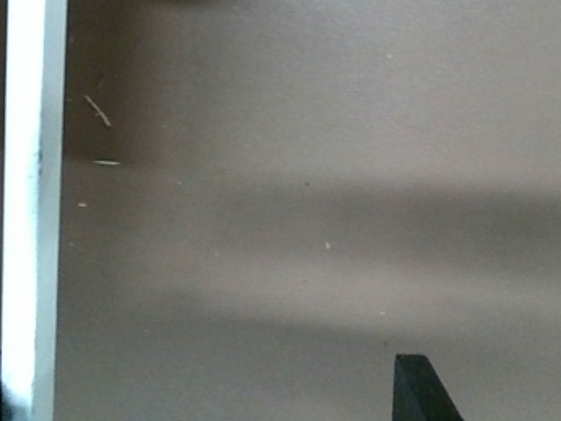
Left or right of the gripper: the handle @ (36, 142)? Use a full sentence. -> Relative to the end effector, the handle @ (36, 142) falls on the left.
